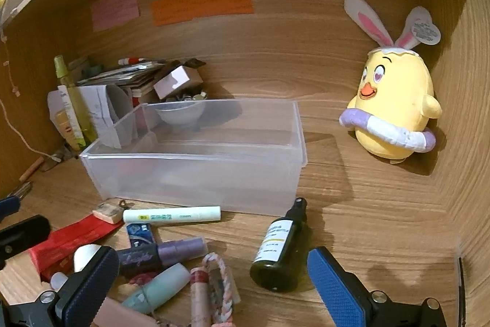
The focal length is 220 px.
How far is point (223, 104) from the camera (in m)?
0.322
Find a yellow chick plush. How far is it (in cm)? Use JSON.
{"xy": [394, 108], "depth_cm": 20.5}
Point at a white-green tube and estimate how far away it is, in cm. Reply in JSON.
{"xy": [172, 215], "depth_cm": 23.4}
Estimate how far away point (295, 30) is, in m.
0.308
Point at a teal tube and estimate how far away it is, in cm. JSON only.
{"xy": [157, 288], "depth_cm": 17.1}
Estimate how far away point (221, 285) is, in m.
0.161
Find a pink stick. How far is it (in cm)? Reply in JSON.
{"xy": [200, 316], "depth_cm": 14.8}
